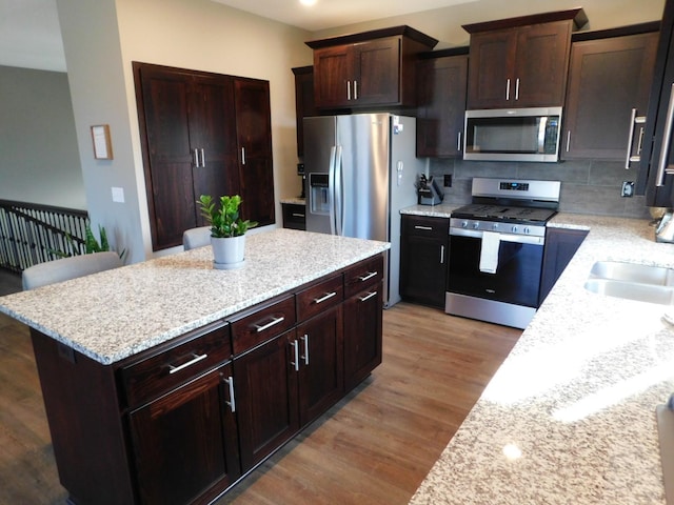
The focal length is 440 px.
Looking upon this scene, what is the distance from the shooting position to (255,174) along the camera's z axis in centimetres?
437

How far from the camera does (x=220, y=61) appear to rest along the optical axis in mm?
3916

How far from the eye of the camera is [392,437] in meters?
2.33

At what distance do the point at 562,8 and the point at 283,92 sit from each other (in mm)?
2638

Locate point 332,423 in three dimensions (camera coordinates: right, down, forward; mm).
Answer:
(-26, 955, 2436)

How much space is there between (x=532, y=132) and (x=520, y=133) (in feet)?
0.28

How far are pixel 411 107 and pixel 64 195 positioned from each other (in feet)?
20.7

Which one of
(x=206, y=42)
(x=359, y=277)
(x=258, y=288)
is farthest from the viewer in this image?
(x=206, y=42)

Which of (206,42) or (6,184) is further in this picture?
(6,184)

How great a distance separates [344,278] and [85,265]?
131cm

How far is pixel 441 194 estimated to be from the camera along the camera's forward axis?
4277 millimetres

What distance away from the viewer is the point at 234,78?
13.2 ft

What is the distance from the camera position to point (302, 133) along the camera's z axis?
459 cm

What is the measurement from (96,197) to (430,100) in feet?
10.0

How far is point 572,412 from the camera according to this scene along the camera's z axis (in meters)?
0.97

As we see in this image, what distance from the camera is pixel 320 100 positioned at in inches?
166

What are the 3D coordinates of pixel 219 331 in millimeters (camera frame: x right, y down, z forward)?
(-447, 302, 1659)

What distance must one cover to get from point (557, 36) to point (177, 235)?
336 centimetres

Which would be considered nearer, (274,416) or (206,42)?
(274,416)

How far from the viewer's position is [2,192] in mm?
6645

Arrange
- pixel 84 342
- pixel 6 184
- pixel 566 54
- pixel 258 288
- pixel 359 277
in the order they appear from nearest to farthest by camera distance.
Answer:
pixel 84 342, pixel 258 288, pixel 359 277, pixel 566 54, pixel 6 184

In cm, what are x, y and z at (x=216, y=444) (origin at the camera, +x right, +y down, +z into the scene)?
(-48, 76, 173)

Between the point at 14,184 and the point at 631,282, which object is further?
the point at 14,184
